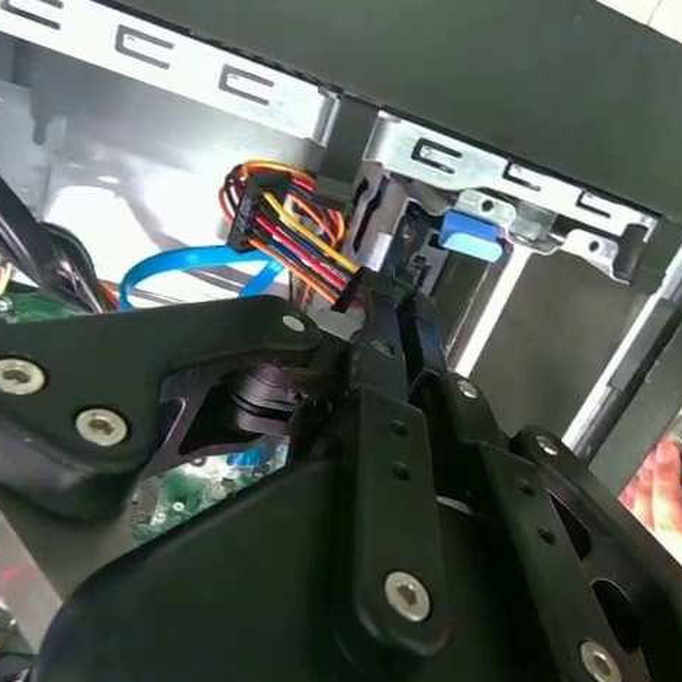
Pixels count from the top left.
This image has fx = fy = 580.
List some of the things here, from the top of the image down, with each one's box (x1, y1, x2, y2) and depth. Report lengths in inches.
1. multicolored wire bundle: [219, 161, 358, 303]; 6.4 in
2. blue plastic latch: [440, 210, 504, 263]; 6.2 in
3. blue flat cable: [119, 245, 270, 309]; 7.7 in
4. blue flat cable: [238, 260, 284, 297]; 9.8 in

